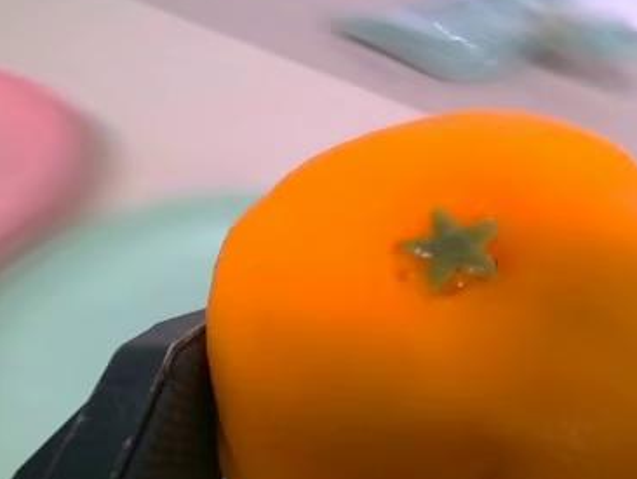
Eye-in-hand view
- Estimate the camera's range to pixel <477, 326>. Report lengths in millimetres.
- 69 millimetres
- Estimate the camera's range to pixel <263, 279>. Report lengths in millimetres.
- 78 millimetres
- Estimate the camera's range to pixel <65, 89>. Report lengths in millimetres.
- 428 millimetres
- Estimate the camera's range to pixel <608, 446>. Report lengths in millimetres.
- 66 millimetres
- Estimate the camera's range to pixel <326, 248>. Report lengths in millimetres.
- 77 millimetres
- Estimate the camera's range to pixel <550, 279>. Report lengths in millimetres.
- 70 millimetres
